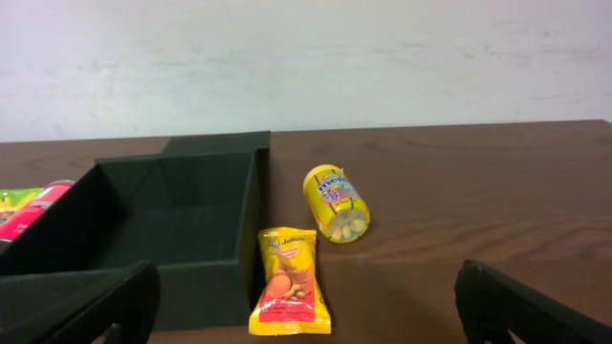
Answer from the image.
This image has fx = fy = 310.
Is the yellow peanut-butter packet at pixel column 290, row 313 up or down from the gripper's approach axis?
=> You'd move down.
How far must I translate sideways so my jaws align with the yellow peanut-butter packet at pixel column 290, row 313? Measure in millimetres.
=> It comes to 11 millimetres to the left.
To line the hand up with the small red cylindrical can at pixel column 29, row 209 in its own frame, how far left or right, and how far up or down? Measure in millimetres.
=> Move the gripper 286 millimetres to the left and 98 millimetres down.
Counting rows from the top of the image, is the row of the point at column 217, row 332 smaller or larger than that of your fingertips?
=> The row number is larger for the point at column 217, row 332.
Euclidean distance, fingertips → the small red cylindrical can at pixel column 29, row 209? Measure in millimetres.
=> That's about 363 millimetres.
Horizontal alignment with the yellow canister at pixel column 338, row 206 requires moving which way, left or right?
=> I'm going with right.
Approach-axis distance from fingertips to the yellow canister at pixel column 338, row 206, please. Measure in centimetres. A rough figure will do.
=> 20 centimetres more.
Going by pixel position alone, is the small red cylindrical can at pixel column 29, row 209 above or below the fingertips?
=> In the photo, the small red cylindrical can at pixel column 29, row 209 is above the fingertips.
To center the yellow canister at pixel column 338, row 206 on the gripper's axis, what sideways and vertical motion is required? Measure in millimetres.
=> The in-plane displacement from the gripper axis to the yellow canister at pixel column 338, row 206 amounts to 35 millimetres to the right and 92 millimetres down.
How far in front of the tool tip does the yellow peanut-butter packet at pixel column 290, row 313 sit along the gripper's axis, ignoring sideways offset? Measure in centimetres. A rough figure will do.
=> The yellow peanut-butter packet at pixel column 290, row 313: 11 centimetres.
